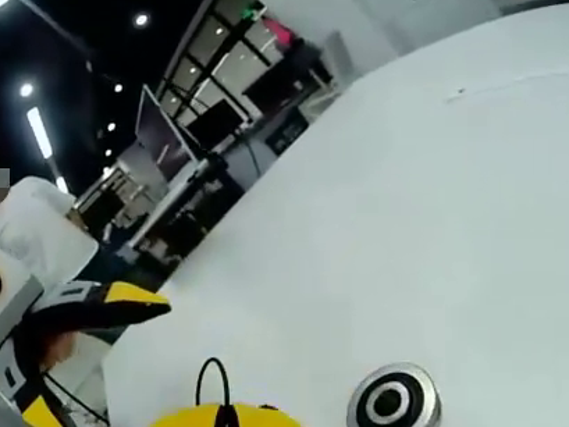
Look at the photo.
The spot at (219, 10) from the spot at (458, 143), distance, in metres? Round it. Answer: around 3.66 metres
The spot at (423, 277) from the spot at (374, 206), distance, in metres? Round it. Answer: around 0.11 metres
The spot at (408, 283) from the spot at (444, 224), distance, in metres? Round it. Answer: around 0.06 metres
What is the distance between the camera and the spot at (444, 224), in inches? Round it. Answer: around 8 inches
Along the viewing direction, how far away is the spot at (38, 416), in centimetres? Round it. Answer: around 9 centimetres
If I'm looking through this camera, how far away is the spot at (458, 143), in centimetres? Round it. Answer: around 26 centimetres
